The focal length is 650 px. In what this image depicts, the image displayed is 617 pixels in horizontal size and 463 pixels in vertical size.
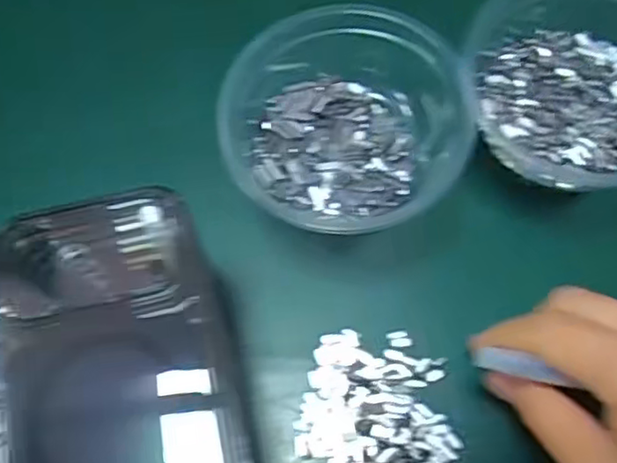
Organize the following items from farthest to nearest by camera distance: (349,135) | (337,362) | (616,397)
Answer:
(349,135)
(337,362)
(616,397)

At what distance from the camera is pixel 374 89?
0.329m

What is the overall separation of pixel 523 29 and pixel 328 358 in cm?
19.3

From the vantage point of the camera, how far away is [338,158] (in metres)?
0.320

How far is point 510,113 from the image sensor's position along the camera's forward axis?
316 mm

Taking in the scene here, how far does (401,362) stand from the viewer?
294 mm

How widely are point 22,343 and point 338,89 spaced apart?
19.3 centimetres

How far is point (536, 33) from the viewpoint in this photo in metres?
0.331

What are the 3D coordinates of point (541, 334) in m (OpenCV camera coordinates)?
(0.087, 0.039, 0.243)

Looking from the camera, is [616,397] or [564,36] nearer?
[616,397]

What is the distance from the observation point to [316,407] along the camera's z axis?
0.289m

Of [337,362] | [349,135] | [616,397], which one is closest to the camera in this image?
[616,397]

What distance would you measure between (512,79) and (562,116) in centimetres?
3.0

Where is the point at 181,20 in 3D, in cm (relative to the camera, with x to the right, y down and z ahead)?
(-9.5, -15.7, 48.7)

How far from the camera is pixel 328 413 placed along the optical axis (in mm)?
286

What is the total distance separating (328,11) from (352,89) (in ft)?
0.138

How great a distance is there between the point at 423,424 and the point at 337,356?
0.159 ft

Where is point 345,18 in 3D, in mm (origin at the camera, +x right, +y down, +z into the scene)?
(17, -99, 305)

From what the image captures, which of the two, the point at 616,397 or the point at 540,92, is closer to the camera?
the point at 616,397

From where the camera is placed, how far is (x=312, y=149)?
0.322 m

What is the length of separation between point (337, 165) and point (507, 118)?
3.31 inches

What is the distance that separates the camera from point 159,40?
48.7cm
